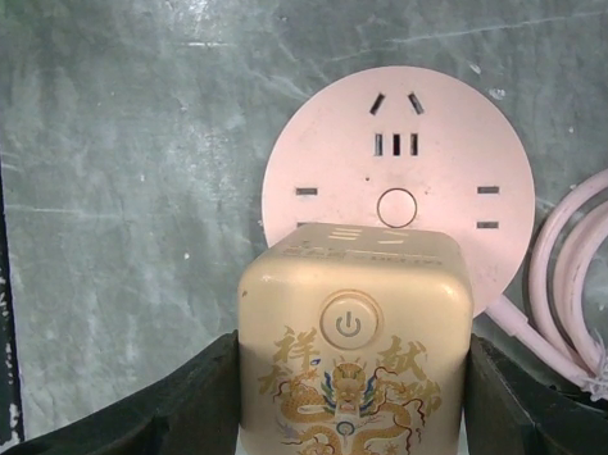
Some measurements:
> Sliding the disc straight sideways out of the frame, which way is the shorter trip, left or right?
right
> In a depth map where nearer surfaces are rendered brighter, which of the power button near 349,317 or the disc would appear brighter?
the power button
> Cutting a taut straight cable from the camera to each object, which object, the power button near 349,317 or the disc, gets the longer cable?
the disc
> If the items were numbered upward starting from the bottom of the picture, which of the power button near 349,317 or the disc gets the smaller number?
the power button
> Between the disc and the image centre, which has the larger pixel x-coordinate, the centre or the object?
the object
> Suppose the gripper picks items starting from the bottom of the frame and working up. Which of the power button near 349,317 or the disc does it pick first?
the power button
